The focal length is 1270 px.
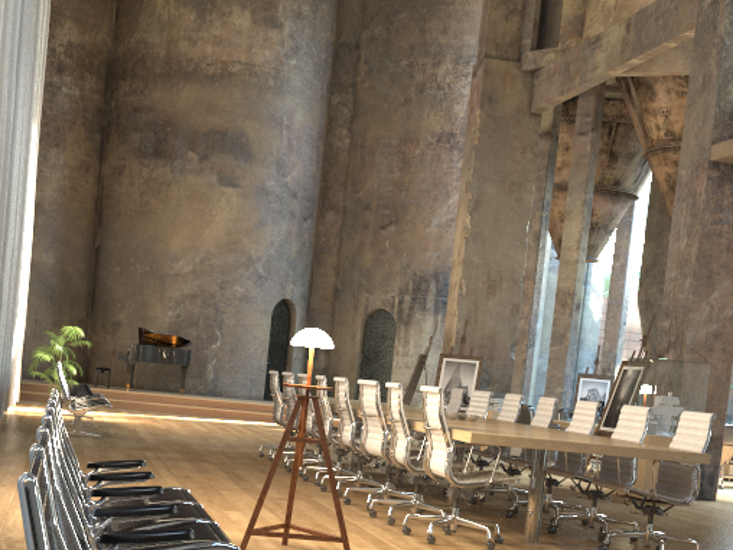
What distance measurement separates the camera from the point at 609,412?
50.2 ft

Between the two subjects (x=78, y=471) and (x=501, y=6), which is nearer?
(x=78, y=471)

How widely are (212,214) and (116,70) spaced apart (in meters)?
4.10

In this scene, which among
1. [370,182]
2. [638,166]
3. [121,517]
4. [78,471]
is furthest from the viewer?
[370,182]

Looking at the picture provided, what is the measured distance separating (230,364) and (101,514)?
23.2m

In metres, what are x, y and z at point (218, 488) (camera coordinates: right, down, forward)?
(-1.23, 1.77, 10.40)

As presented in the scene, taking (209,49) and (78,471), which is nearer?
(78,471)

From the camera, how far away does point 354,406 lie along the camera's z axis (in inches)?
473

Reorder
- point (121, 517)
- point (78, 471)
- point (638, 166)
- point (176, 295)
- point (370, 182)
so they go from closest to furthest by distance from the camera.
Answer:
1. point (121, 517)
2. point (78, 471)
3. point (638, 166)
4. point (176, 295)
5. point (370, 182)

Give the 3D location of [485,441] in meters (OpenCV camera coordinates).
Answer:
(0.74, 1.03, 7.92)

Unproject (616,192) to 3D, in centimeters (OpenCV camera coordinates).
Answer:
(454, -143, 2422)

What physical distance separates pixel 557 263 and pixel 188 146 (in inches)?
372

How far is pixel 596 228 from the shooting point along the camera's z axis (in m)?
24.4

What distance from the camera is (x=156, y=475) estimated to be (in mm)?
10997

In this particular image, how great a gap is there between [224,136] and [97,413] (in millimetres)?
8213

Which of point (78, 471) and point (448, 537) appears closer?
point (78, 471)

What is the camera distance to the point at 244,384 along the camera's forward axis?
27397 mm

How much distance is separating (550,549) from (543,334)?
73.9 ft

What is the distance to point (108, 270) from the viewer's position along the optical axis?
91.4ft

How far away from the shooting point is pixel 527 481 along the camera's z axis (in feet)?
49.8

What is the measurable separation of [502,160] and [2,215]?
1102 centimetres

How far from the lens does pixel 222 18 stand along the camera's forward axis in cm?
2759

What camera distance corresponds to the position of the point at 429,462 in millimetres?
8700
